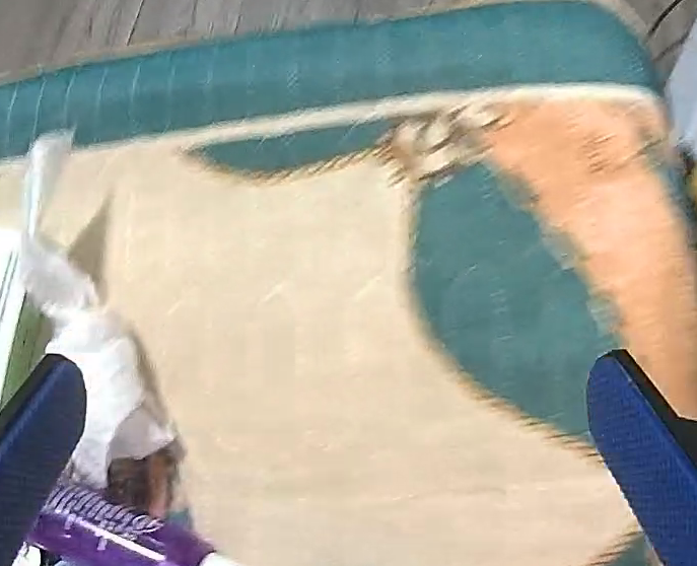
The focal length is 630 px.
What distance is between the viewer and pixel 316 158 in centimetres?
25.0

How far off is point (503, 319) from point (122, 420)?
0.152 m

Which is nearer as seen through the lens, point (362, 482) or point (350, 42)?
point (362, 482)

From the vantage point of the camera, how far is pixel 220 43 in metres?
0.268

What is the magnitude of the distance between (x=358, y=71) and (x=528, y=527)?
19.1 cm

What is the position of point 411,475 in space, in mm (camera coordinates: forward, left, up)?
(217, -22, -69)

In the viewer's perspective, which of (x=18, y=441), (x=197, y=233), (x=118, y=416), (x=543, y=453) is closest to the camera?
(x=18, y=441)

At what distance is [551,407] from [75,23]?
0.638 meters

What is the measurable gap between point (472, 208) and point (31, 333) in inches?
7.47

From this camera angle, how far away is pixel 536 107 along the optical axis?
0.785 ft

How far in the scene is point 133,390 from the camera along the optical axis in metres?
0.238

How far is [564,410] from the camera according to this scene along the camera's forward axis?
0.690 ft

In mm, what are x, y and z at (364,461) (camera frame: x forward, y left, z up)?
(222, -6, -65)

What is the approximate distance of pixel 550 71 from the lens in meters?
0.242

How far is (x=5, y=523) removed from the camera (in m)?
0.077

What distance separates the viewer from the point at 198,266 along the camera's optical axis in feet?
0.824

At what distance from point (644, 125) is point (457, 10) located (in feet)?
0.320

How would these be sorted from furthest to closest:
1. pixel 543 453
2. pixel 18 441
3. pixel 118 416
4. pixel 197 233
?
pixel 197 233 > pixel 118 416 > pixel 543 453 > pixel 18 441

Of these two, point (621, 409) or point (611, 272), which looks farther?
point (611, 272)

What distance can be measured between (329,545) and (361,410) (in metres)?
0.052

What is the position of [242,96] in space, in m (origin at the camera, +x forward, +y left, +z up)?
(0.258, 0.046, 0.080)

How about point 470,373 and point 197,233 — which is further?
point 197,233

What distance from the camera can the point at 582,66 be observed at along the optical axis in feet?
0.794
